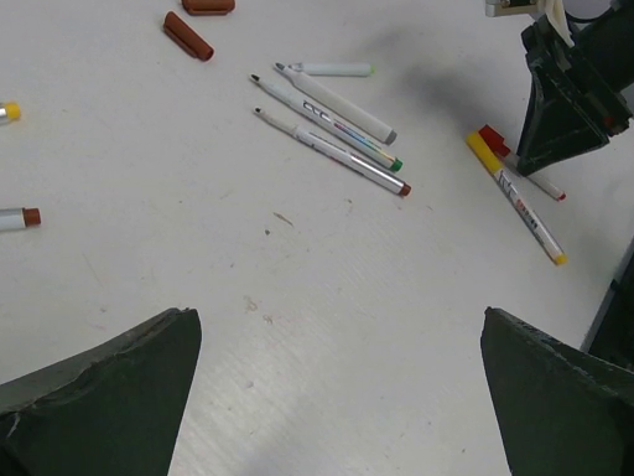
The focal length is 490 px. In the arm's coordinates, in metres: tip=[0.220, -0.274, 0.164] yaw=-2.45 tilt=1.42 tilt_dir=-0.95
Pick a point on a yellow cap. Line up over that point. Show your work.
Yellow cap: at (13, 110)
Going straight down, the gripper lands at: (232, 416)
Gap right in the picture ≈ -0.151 m
Gap up in the picture ≈ 0.153 m
Picture right, in the arm's axes = (cos(yaw), sin(yaw)) = (cos(-2.45), sin(-2.45)) = (-0.770, -0.638)
Picture up, in the arm's axes = (-sin(yaw), cos(yaw)) = (0.638, -0.770)
Move = gap right × picture right + gap up × picture up = -0.151 × (-0.770, -0.638) + 0.153 × (0.638, -0.770) = (0.214, -0.021) m
Goal = tip + move = (0.220, -0.274) + (0.214, -0.021) = (0.434, -0.295) m
Distance to move = √(0.214² + (-0.021)²) = 0.215 m
Lined up already (within 0.02 m)? 0.215 ≥ 0.02, so no
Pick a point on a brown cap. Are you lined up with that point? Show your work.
Brown cap: at (195, 3)
Going straight down, the gripper lands at: (232, 416)
Gap right in the picture ≈ -0.071 m
Gap up in the picture ≈ 0.297 m
Picture right, in the arm's axes = (cos(yaw), sin(yaw)) = (cos(-2.45), sin(-2.45)) = (-0.770, -0.638)
Picture up, in the arm's axes = (-sin(yaw), cos(yaw)) = (0.638, -0.770)
Move = gap right × picture right + gap up × picture up = -0.071 × (-0.770, -0.638) + 0.297 × (0.638, -0.770) = (0.244, -0.183) m
Goal = tip + move = (0.220, -0.274) + (0.244, -0.183) = (0.464, -0.457) m
Distance to move = √(0.244² + (-0.183)²) = 0.305 m
Lined up (within 0.02 m)? 0.305 ≥ 0.02, so no
